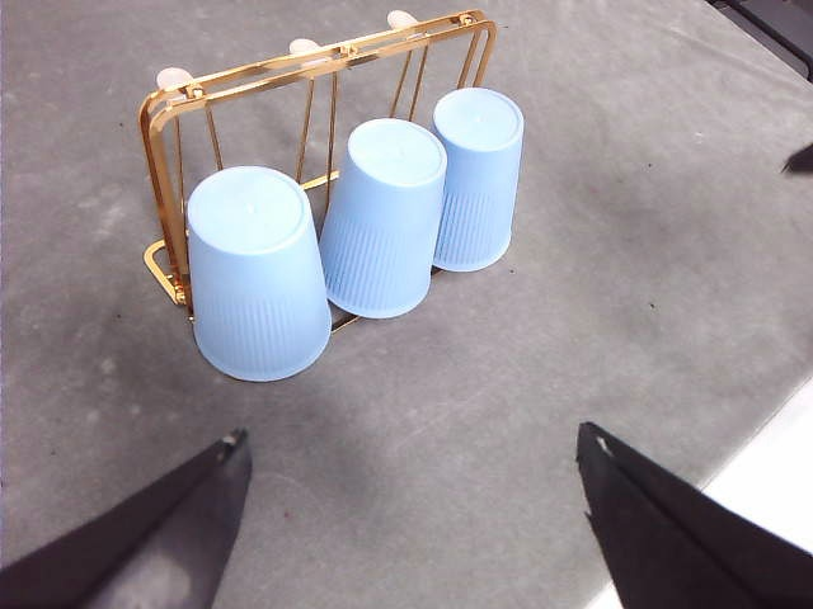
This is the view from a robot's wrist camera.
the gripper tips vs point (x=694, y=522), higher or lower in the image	higher
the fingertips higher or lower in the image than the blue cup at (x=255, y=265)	lower
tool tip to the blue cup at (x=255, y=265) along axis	16.1 cm
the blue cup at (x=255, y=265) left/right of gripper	left
